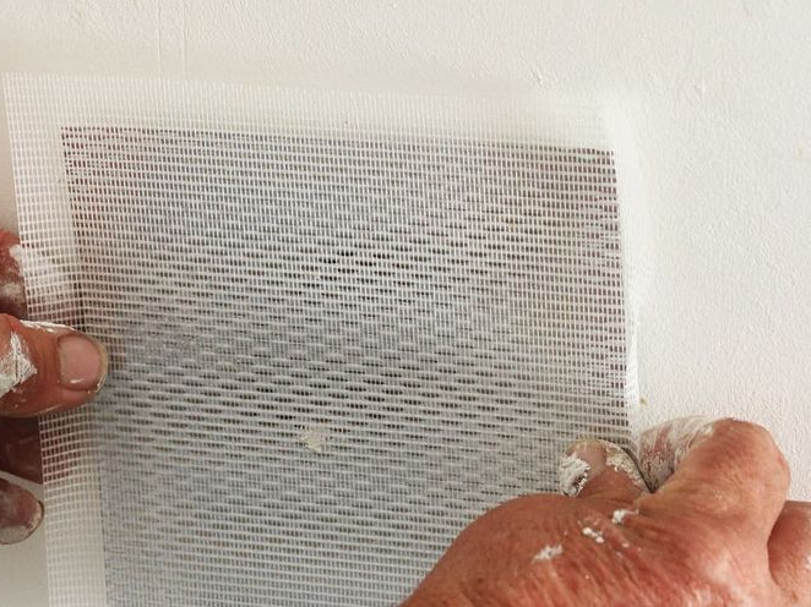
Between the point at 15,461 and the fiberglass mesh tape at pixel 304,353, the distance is 8.9 centimetres.
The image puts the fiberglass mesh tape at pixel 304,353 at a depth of 42.9 centimetres.
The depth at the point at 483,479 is 42.4 centimetres.
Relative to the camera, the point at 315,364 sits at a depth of 42.9 centimetres.
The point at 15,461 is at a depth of 46.3 centimetres.
